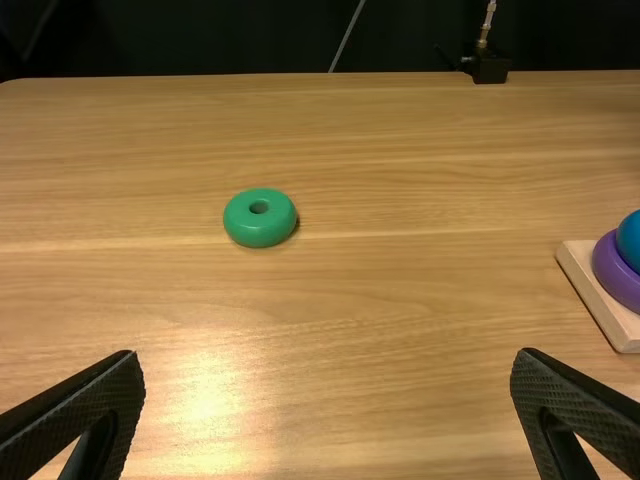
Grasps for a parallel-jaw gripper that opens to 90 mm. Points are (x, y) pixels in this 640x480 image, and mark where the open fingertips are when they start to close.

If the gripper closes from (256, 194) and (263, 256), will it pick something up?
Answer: Yes

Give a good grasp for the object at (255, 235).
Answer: [[211, 229], [309, 217]]

